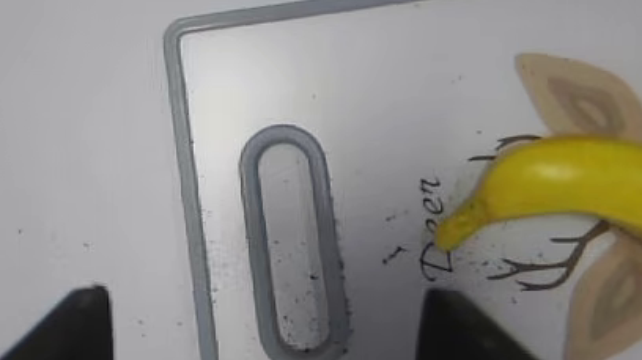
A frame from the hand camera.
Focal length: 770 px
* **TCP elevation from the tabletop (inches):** 9.3
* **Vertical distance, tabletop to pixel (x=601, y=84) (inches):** 0.0
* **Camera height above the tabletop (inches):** 14.1
